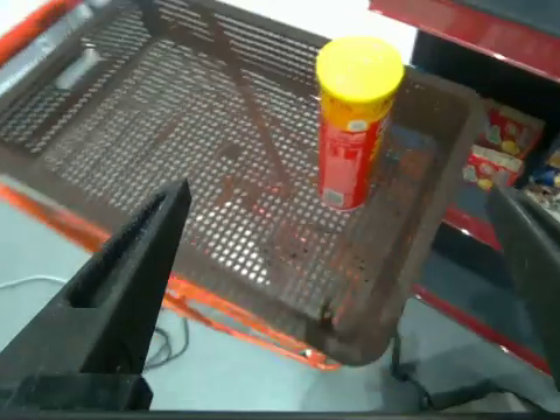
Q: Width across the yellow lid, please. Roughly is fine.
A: 7 cm
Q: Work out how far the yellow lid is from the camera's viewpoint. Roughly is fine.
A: 33 cm
